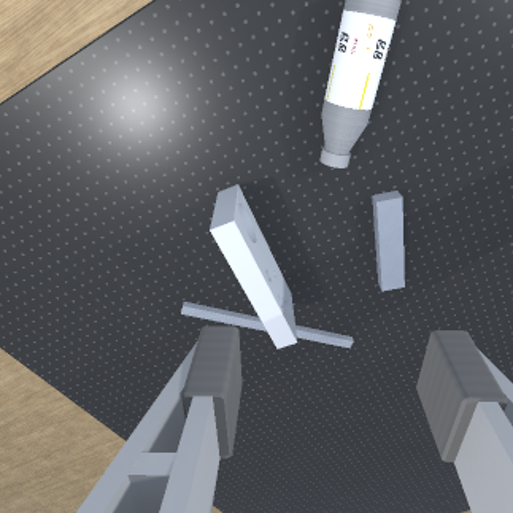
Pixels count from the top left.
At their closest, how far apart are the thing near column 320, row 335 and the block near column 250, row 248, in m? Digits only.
0.035
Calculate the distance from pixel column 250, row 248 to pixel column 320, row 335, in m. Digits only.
0.231
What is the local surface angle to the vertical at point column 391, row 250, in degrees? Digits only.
90
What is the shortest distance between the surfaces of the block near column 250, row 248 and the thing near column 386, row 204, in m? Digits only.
0.119
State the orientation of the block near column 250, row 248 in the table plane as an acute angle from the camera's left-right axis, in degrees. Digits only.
67
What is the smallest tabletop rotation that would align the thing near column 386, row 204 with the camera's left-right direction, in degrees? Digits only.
77
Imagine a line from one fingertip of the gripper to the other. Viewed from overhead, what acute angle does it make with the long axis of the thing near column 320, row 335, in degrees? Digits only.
18
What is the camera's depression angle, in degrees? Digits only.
58
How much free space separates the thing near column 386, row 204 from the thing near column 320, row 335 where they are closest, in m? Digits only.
0.103
